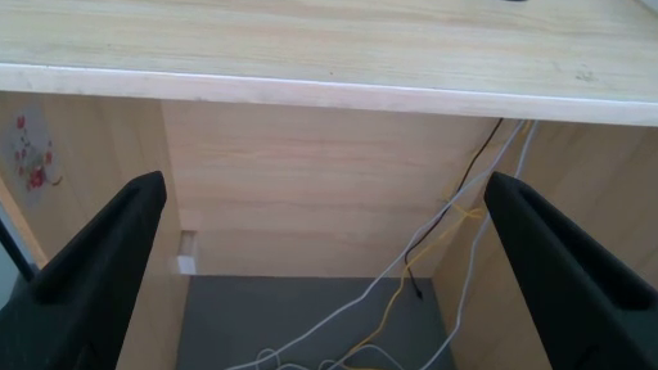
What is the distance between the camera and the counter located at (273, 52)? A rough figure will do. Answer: 28 centimetres
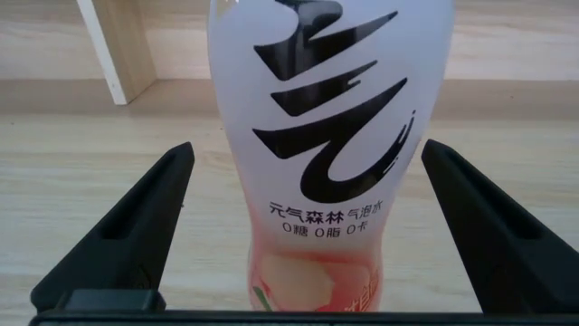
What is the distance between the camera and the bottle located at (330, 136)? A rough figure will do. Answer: 7 centimetres
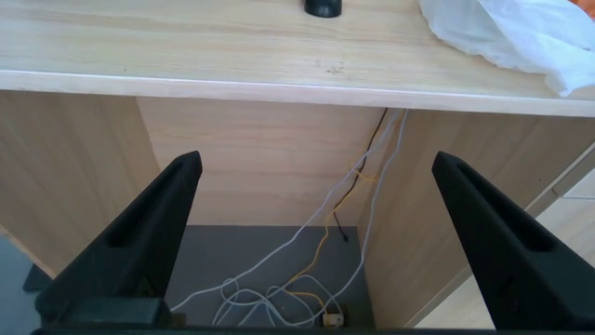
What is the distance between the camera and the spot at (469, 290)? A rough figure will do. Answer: 64 centimetres
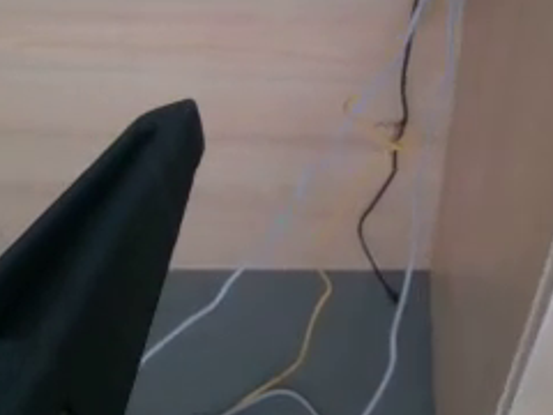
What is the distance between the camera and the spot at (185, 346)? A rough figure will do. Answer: 124 centimetres
